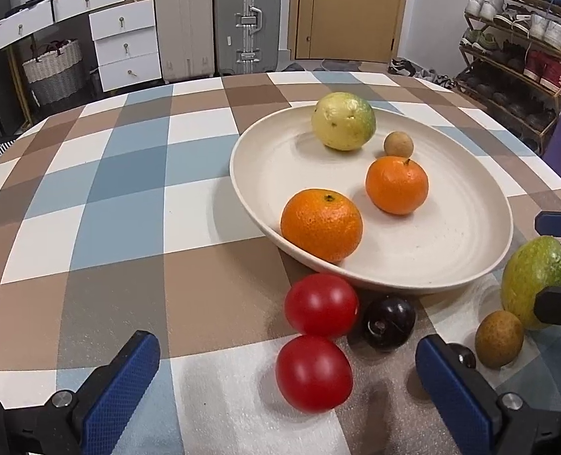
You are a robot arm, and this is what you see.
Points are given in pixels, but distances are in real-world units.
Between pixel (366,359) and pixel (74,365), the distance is 16 cm.
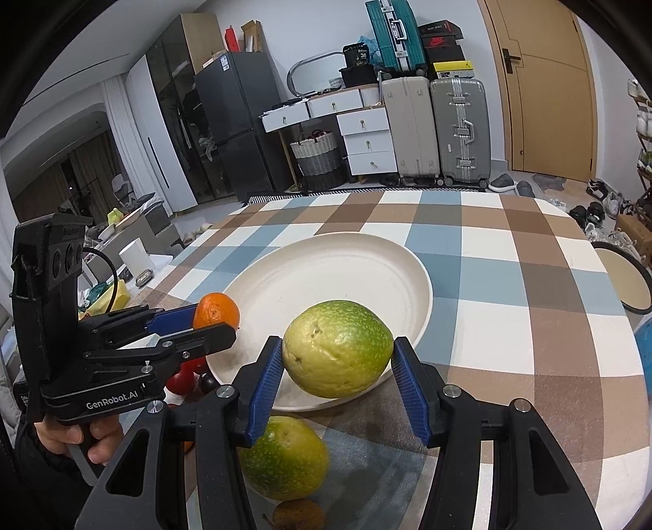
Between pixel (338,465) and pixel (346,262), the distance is 20 cm.
